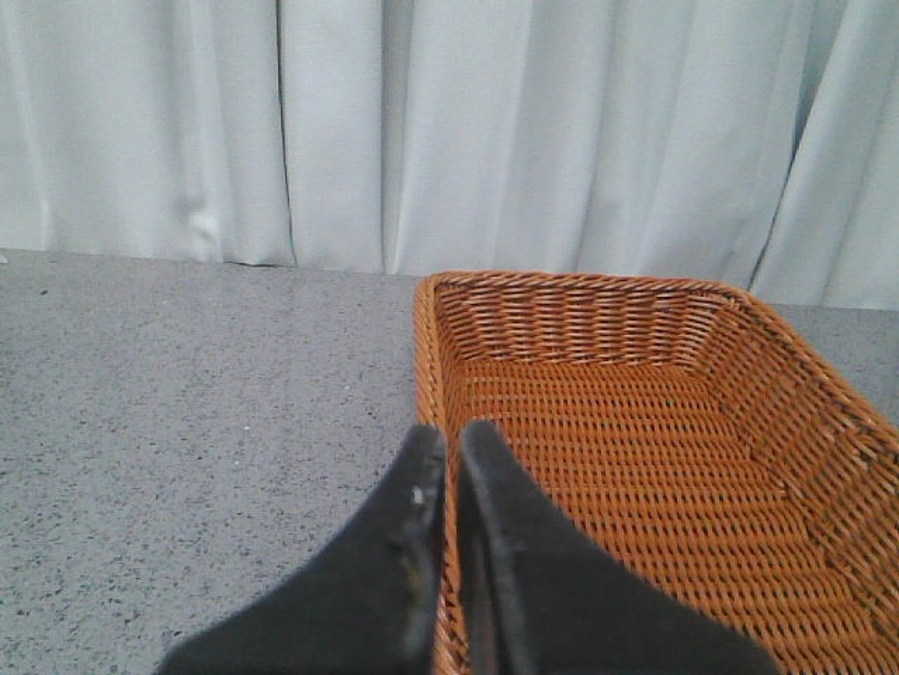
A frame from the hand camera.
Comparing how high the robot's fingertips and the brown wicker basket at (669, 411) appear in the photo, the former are lower.
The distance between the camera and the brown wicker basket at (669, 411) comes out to 0.45 meters.
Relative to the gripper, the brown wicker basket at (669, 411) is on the right.
